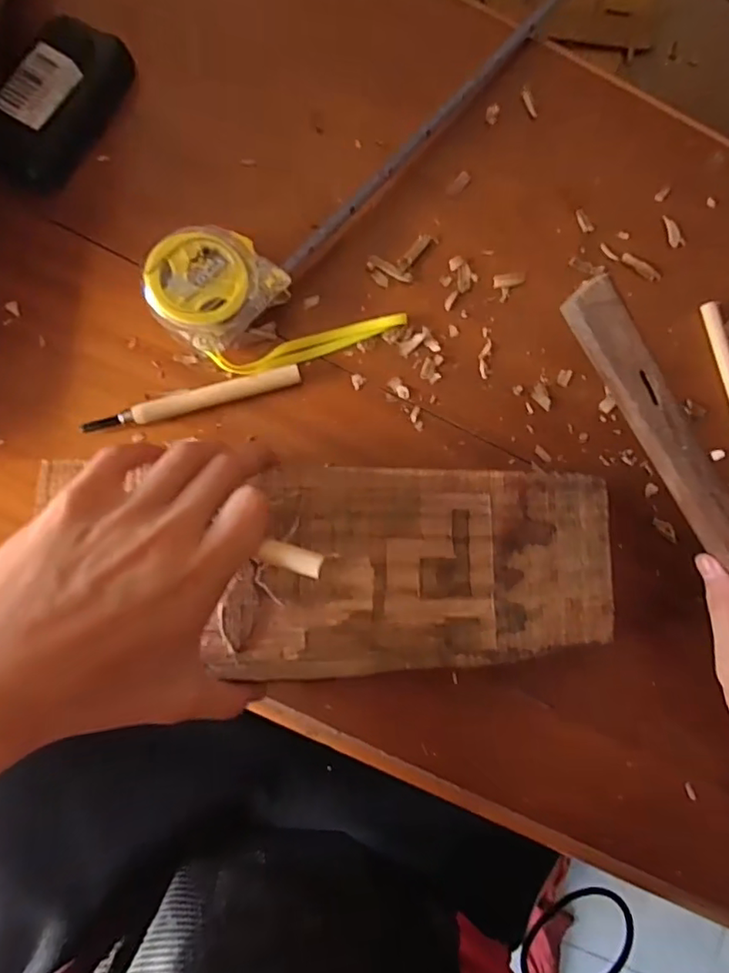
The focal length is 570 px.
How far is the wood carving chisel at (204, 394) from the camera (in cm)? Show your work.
Opposite edges: (81, 431), (300, 371)
Actual size ~ 13.7 cm
Size in the image = sqrt((300 - 81)**2 + (431 - 371)**2) = 227 px
Distance from the camera = focal length * actual size / size in the image = 570 * 13.7 / 227 = 34.4 cm
